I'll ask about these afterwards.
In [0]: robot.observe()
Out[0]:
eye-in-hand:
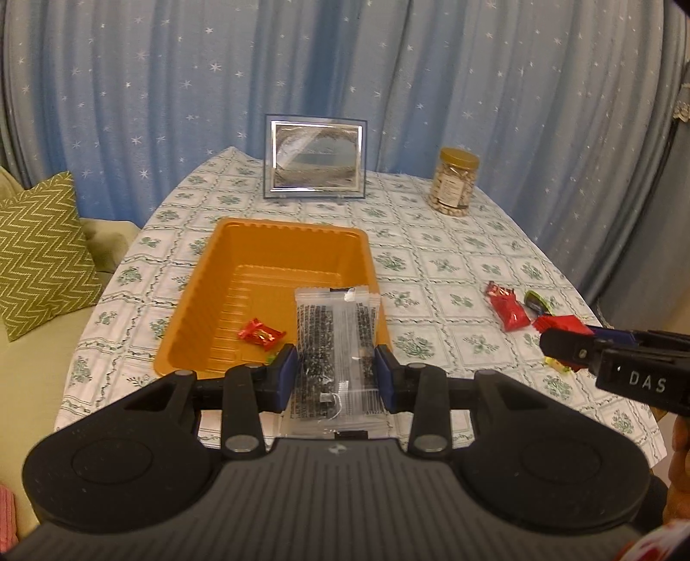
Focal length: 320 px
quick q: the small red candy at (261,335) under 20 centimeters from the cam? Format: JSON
{"estimate": false}
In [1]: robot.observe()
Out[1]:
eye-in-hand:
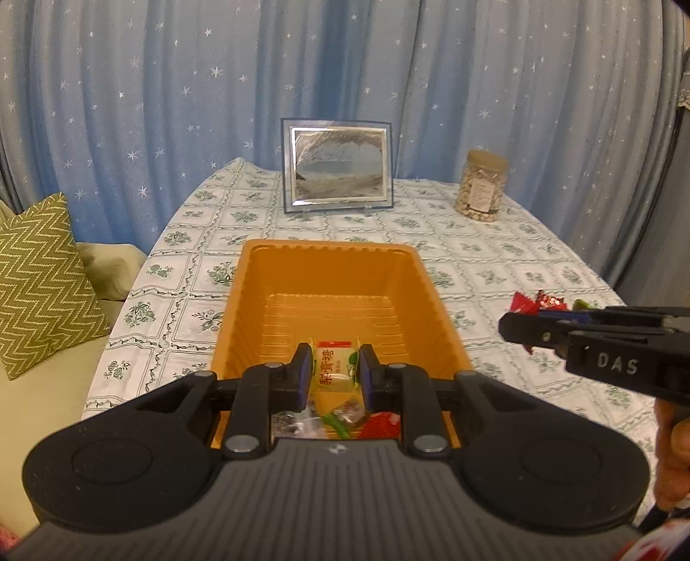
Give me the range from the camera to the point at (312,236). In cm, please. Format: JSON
{"estimate_cm": 52.7}
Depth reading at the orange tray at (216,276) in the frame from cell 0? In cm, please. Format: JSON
{"estimate_cm": 38.5}
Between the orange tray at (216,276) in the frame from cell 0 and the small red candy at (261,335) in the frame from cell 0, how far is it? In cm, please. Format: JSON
{"estimate_cm": 10.0}
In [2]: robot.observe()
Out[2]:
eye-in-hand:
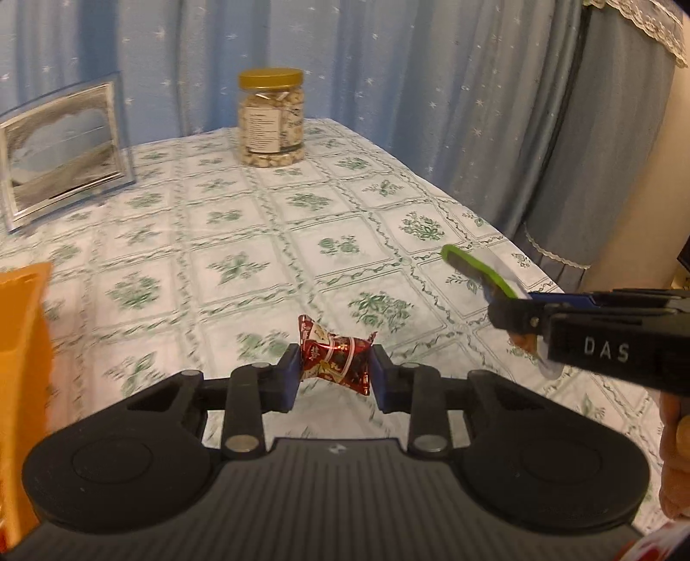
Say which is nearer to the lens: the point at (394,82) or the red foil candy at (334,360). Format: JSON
{"estimate": "red foil candy at (334,360)"}
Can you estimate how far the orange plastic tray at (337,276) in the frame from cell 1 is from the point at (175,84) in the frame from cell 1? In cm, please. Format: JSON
{"estimate_cm": 68.5}
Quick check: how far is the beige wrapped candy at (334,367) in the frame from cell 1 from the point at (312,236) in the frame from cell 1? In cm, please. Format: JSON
{"estimate_cm": 40.0}
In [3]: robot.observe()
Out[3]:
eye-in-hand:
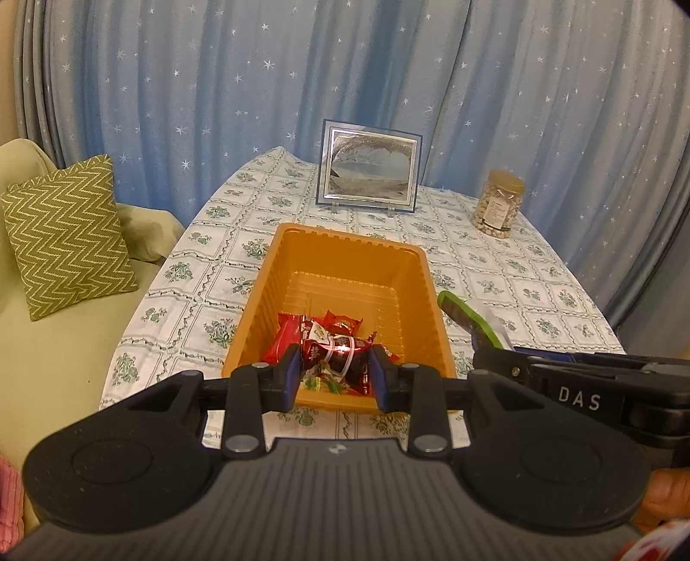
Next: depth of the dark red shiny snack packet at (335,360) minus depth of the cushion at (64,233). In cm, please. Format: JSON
{"estimate_cm": -48.1}
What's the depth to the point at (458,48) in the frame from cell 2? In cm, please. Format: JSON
{"estimate_cm": 65.1}
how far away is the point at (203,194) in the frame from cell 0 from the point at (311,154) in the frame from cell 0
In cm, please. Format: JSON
{"estimate_cm": 24.2}
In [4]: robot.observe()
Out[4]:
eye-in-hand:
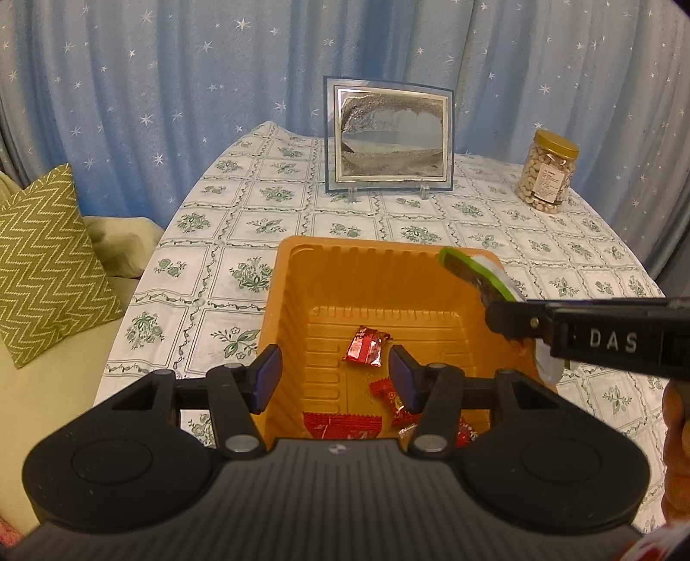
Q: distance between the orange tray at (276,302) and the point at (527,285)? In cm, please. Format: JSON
{"estimate_cm": 31.6}
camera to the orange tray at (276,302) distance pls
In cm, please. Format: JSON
{"estimate_cm": 23.4}
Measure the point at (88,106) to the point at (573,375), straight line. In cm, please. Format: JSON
{"estimate_cm": 114.5}
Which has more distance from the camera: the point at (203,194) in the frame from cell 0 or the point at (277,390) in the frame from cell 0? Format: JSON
{"estimate": "point at (203,194) in the frame from cell 0"}
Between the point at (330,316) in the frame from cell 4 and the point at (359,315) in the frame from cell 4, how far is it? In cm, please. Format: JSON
{"estimate_cm": 2.7}
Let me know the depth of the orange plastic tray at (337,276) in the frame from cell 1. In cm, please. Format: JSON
{"estimate_cm": 40.3}
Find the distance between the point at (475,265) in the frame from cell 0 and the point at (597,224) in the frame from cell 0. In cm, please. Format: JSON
{"estimate_cm": 104.3}
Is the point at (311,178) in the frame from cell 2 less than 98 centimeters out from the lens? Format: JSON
{"estimate": true}
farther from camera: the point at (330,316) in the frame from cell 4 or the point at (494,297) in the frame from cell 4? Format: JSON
{"estimate": "point at (330,316) in the frame from cell 4"}
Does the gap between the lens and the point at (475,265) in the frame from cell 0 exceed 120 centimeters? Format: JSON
{"estimate": false}
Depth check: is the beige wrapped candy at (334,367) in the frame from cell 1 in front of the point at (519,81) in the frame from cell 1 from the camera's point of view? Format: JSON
{"estimate": true}
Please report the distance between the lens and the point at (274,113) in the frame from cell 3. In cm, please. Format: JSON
{"estimate_cm": 80.9}
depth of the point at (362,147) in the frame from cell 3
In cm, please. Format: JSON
{"estimate_cm": 61.8}
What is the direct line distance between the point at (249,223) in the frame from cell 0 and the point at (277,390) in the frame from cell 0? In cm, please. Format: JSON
{"estimate_cm": 38.0}
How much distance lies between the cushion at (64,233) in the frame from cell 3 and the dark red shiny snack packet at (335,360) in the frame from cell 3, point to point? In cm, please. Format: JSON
{"estimate_cm": 88.7}
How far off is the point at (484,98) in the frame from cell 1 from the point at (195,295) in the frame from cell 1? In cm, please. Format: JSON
{"estimate_cm": 86.4}
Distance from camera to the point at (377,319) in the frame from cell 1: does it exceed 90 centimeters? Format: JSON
{"estimate": false}
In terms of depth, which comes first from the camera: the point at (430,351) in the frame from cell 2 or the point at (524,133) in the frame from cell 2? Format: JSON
{"estimate": "point at (430,351) in the frame from cell 2"}
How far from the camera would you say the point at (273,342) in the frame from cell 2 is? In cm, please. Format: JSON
{"estimate_cm": 22.7}
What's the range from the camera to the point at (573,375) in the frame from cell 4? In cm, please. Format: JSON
{"estimate_cm": 26.4}
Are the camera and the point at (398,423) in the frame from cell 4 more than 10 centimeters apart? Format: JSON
{"estimate": true}
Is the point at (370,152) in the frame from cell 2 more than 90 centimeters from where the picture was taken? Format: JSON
{"estimate": false}
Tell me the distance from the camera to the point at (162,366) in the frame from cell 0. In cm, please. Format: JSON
{"estimate_cm": 24.1}
